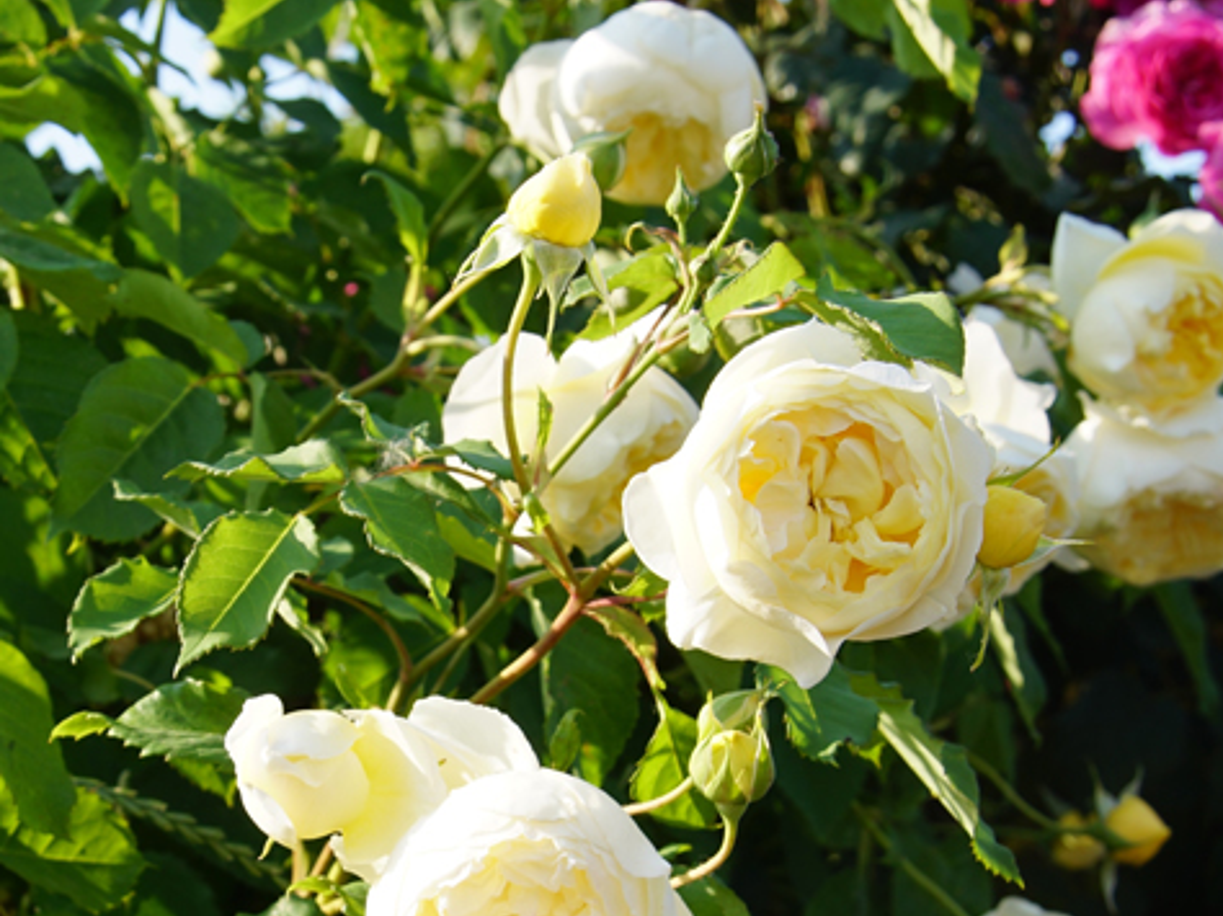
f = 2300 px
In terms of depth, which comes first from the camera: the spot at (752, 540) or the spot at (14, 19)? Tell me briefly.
The spot at (752, 540) sits closer.
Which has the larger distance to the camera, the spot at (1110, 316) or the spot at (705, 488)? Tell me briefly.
The spot at (1110, 316) is deeper.
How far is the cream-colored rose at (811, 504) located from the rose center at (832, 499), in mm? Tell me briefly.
5 mm or so.
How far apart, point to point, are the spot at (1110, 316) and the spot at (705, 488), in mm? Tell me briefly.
roughly 298 mm
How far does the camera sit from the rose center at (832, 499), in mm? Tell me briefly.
Roughly 546 mm.
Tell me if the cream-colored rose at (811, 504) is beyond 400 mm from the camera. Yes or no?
yes
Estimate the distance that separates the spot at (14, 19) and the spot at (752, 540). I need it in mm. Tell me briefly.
Around 404 mm.
